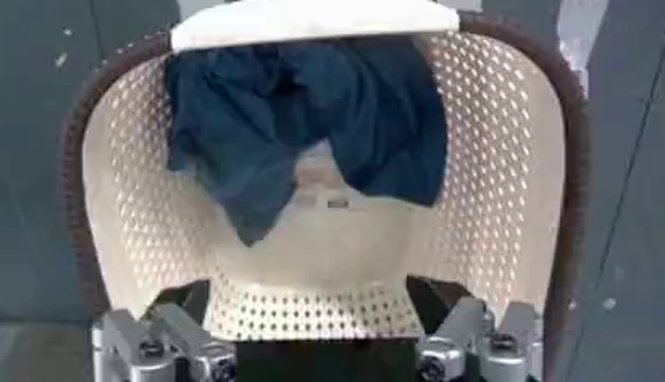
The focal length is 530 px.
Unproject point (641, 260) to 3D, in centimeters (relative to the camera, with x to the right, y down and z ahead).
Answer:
(34.3, 7.6, 63.0)

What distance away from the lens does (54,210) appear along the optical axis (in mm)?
509

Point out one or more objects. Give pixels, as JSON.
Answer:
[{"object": "basket", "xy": [493, 173]}]

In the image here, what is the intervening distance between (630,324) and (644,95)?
306 millimetres

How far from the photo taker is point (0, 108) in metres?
0.449

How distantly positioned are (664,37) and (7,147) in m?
0.606

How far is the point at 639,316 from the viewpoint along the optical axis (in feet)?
2.226

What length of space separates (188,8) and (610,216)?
47.9cm

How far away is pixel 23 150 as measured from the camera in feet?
1.551

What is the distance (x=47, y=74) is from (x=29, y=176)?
10.9 cm

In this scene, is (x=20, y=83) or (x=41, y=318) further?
(x=41, y=318)

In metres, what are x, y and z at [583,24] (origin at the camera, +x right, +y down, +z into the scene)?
(0.218, -0.146, 0.477)

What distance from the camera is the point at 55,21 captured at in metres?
0.417

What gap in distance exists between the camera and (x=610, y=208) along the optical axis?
0.587m

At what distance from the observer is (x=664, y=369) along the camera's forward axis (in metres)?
0.738

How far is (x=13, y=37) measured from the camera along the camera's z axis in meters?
0.420

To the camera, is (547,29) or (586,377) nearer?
(547,29)

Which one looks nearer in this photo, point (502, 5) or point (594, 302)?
point (502, 5)
